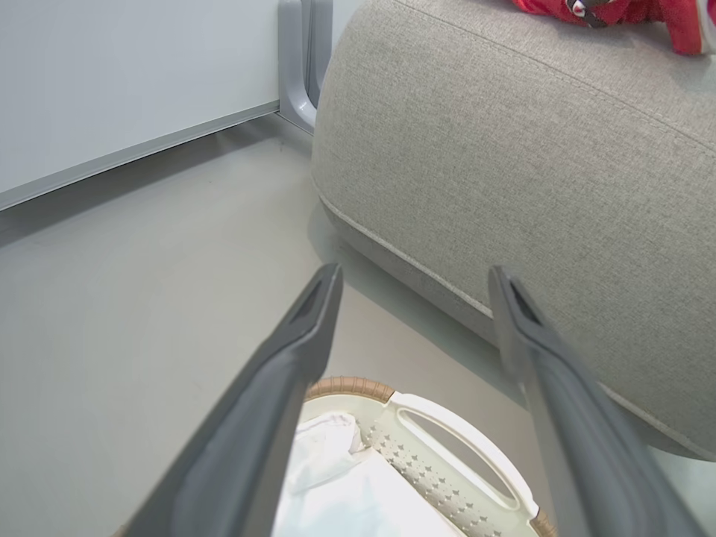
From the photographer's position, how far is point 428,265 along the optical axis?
36.6 centimetres

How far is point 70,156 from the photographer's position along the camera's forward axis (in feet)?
1.440

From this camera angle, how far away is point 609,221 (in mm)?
235

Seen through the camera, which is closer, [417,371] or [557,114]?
[557,114]

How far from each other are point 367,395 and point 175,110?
0.461 m

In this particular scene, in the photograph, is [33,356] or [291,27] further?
[291,27]

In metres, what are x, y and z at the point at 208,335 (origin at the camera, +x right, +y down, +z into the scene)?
(-0.162, 0.073, 0.419)

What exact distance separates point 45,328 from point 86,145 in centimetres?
21.1

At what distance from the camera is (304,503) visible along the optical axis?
0.925 feet

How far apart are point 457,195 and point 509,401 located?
0.267 meters

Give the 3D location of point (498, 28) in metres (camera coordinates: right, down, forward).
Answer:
(0.106, -0.182, 0.253)

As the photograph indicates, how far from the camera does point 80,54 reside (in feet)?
1.264

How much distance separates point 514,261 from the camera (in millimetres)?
295

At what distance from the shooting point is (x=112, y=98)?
435 mm

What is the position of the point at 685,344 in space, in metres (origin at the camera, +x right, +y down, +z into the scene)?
(0.249, 0.059, 0.243)

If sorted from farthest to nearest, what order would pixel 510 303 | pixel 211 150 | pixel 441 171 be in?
pixel 211 150
pixel 441 171
pixel 510 303

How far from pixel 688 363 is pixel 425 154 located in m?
0.268

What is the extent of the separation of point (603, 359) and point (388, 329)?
0.238 m

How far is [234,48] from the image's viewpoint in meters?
0.507

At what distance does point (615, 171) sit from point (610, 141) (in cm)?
2.1

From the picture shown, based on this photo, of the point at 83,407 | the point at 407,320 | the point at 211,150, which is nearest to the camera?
the point at 83,407

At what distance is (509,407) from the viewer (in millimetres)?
410

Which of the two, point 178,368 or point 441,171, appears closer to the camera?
point 441,171
